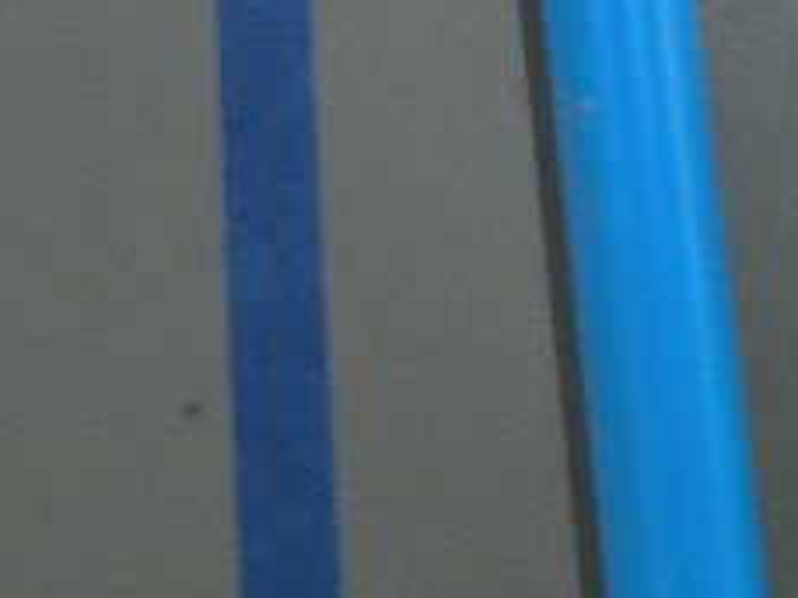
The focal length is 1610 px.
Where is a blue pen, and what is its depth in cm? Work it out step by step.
Position in the image: (663, 389)
Edge pixels: (586, 386), (735, 368)
Span in pixels = √((735 - 586)² + (386 - 368)²) = 150 px
Actual span ≈ 1.4 cm
Depth = focal length · actual span / span in pixels = 1610 · 1.4 / 150 = 15.0 cm
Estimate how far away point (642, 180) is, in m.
0.155
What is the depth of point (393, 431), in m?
0.165
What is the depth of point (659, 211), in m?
0.154
